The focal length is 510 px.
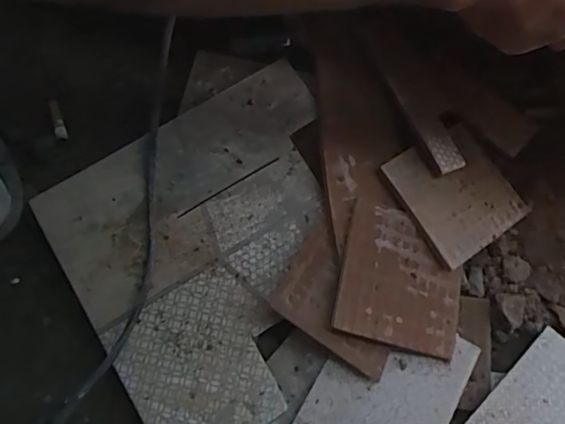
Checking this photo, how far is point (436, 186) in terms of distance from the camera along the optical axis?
41.0 centimetres

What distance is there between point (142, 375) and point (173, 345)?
0.105ft

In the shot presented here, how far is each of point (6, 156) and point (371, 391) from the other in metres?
0.350

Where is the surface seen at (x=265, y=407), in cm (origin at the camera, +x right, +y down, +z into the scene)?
(-1.3, 14.6, 37.7)

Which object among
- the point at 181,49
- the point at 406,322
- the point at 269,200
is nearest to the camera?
the point at 406,322

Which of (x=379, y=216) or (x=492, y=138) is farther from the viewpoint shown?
(x=492, y=138)

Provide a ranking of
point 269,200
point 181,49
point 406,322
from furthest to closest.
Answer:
point 181,49 > point 269,200 > point 406,322

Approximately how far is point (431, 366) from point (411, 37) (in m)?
0.272

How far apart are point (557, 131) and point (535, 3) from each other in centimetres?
22.0

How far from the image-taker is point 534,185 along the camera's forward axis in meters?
0.437

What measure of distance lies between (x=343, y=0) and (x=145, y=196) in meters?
0.233

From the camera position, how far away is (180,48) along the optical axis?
0.452 metres

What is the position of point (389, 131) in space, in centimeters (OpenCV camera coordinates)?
(8.9, -6.7, 42.2)

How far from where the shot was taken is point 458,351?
0.386 metres

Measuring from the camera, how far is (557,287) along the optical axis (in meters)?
0.415

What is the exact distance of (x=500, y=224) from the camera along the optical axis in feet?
1.366

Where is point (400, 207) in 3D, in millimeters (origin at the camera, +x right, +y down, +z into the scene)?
(95, -4, 405)

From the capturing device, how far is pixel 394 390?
377mm

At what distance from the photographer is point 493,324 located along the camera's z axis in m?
0.407

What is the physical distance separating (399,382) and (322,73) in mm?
254

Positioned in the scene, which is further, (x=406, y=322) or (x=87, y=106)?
(x=87, y=106)

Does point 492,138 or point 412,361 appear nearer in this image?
point 412,361

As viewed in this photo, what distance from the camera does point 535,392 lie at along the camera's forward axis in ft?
1.226
